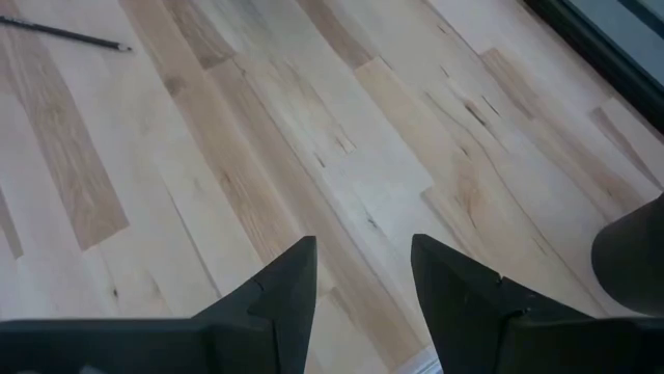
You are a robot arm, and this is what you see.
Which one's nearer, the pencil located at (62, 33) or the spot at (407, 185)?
spot at (407, 185)
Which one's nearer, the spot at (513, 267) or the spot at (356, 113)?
spot at (513, 267)
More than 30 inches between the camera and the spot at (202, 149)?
No.
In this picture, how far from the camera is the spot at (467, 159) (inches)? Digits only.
12.9
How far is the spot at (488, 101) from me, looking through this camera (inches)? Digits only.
13.7
